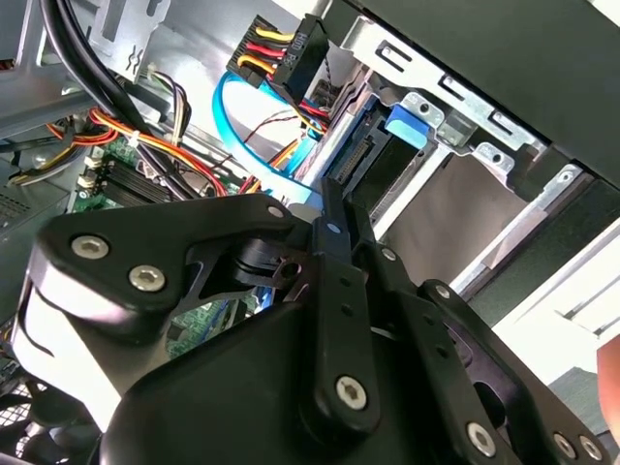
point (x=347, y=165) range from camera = 16.5 cm
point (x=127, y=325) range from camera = 6.8 cm
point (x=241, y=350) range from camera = 7.2 cm
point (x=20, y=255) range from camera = 31.5 cm
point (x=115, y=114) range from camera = 21.3 cm
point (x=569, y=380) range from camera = 154.7 cm
